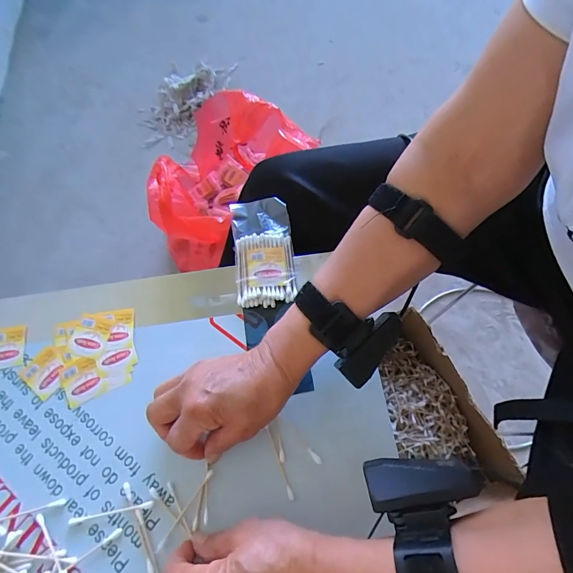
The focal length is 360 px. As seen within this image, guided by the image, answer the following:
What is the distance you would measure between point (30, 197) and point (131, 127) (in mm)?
363

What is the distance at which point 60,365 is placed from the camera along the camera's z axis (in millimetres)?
361

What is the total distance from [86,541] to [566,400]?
17.20 inches

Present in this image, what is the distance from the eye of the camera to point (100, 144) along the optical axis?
111.2 centimetres

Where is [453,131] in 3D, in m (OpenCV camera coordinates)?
(0.112, -0.104, 0.238)

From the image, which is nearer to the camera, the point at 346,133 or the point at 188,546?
the point at 188,546

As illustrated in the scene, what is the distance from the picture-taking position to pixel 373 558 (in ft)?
0.748

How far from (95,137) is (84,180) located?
0.571 feet

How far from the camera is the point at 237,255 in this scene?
39.1 cm

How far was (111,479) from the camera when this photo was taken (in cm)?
32.1

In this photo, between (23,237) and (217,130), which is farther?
(23,237)

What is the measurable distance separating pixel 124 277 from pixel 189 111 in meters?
0.571

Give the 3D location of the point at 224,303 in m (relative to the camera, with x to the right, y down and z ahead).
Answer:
(-0.066, 0.018, 0.381)

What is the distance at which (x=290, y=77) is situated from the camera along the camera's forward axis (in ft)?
3.586

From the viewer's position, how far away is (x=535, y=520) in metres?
0.210

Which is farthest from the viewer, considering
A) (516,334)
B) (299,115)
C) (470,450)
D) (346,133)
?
(299,115)

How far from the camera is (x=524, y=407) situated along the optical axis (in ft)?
1.146

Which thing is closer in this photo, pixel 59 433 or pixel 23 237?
pixel 59 433

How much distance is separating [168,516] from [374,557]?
0.178m

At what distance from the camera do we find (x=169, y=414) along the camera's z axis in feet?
0.970

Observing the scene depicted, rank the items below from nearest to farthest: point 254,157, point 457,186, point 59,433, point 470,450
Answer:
point 457,186 < point 59,433 < point 470,450 < point 254,157

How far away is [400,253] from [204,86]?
3.622 ft

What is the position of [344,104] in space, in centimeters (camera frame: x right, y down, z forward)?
(17.0, -54.0, 105.4)
